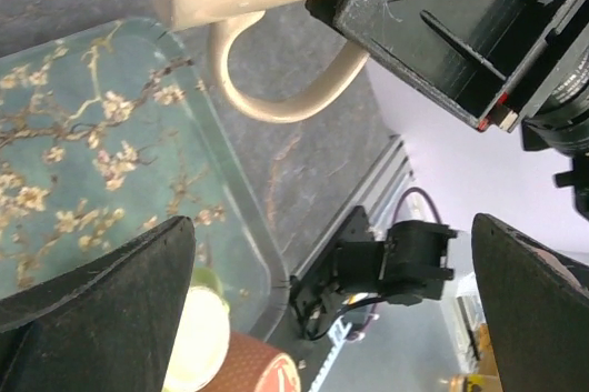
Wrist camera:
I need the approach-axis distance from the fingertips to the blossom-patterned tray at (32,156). 11.7 cm
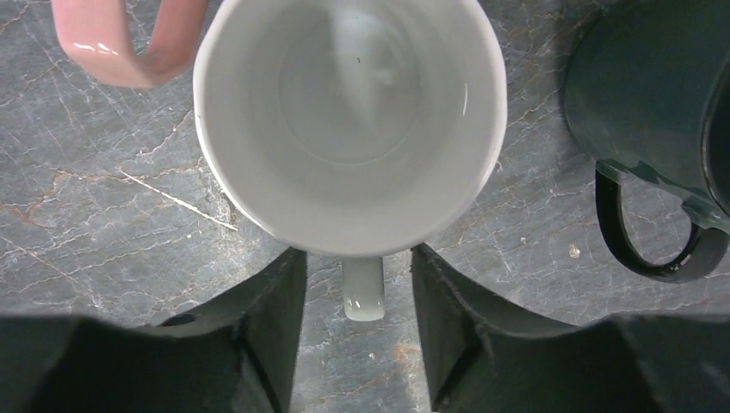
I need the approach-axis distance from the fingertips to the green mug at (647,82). 3.9 cm
